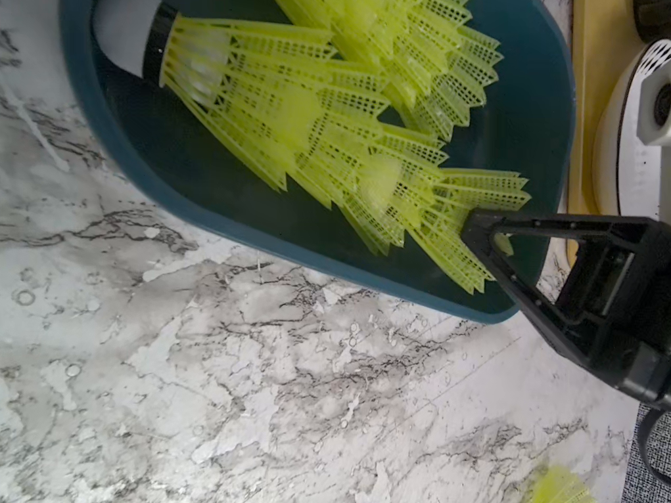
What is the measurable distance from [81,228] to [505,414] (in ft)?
1.071

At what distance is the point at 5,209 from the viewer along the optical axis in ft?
0.560

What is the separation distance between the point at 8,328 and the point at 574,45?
41.2 cm

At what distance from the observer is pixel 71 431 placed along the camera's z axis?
184 mm

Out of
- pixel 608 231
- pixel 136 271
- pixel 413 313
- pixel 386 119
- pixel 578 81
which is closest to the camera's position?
pixel 608 231

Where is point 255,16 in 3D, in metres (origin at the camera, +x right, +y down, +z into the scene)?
(-0.034, -0.097, 0.211)

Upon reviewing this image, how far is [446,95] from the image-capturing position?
0.701 feet

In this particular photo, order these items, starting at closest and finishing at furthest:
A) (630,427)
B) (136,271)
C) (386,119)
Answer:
(136,271)
(386,119)
(630,427)

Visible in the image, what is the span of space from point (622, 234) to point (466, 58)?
0.104m

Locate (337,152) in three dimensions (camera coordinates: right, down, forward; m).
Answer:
(0.002, -0.038, 0.188)

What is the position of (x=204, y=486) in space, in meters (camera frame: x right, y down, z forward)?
(-0.062, 0.106, 0.215)

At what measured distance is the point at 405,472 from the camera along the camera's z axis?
0.291 metres

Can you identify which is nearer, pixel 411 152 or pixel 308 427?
pixel 411 152

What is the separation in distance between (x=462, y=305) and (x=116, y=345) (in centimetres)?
15.5

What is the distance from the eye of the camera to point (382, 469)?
27.8cm

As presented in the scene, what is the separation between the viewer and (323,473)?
252mm

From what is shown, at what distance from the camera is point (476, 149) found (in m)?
0.295

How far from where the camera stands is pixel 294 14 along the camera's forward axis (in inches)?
7.72

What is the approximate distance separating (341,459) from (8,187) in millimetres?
201

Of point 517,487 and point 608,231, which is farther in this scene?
point 517,487

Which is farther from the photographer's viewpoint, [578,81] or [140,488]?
[578,81]

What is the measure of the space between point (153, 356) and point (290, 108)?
4.49 inches

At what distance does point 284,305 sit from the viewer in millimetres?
232
